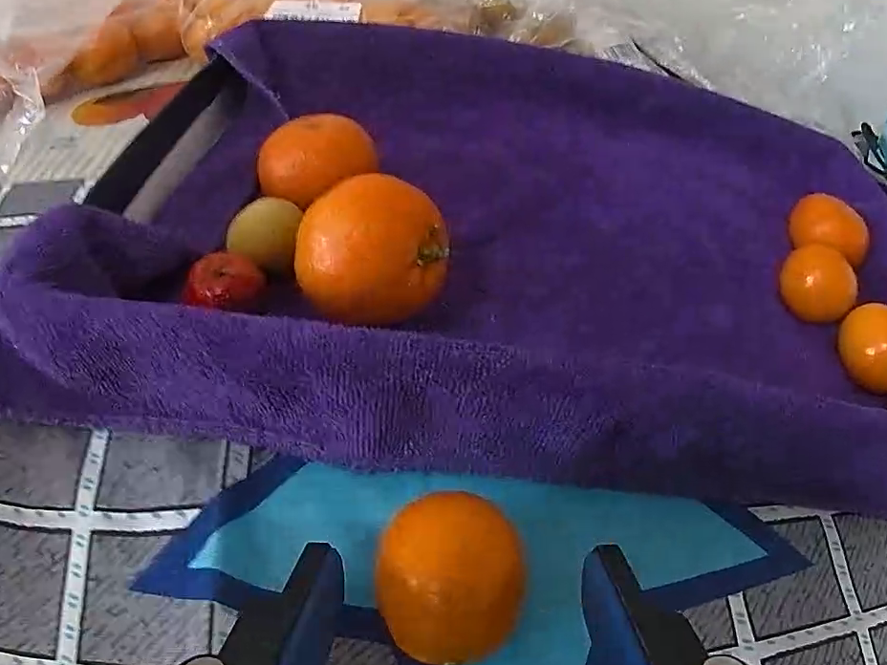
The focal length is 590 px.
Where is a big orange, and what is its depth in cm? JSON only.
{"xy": [448, 557], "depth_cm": 10.7}
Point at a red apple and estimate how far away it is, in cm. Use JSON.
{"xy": [220, 281], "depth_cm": 14.6}
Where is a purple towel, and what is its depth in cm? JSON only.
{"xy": [607, 333], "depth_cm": 17.9}
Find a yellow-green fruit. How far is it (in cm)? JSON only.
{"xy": [262, 229], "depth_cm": 16.0}
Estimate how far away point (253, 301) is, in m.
0.151
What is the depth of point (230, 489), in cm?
13.4
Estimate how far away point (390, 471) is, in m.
0.142
